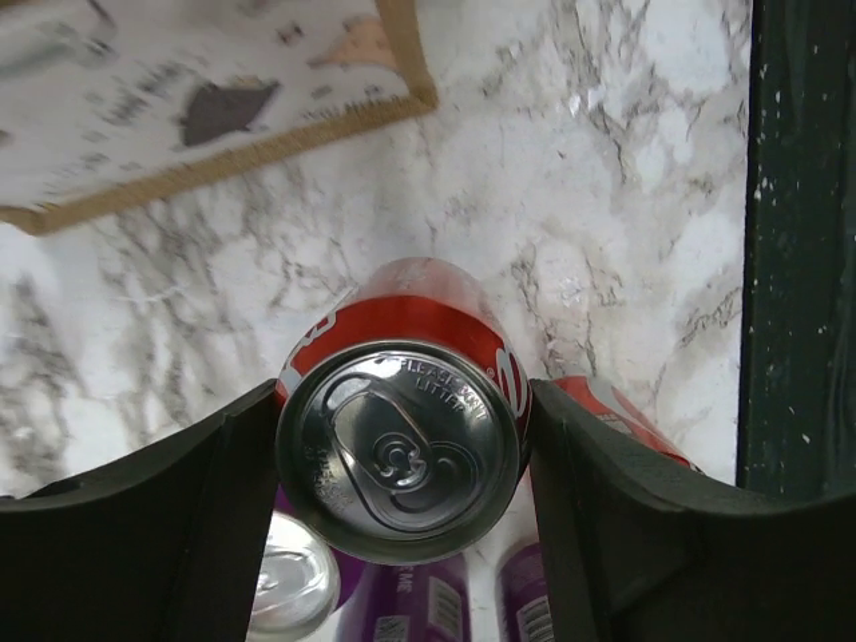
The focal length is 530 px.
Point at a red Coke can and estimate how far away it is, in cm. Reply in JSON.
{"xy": [405, 393], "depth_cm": 11.2}
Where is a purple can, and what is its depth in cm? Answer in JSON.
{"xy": [403, 602], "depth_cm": 22.9}
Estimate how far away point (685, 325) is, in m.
0.273
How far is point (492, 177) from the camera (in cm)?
26.1
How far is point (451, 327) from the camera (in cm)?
11.8
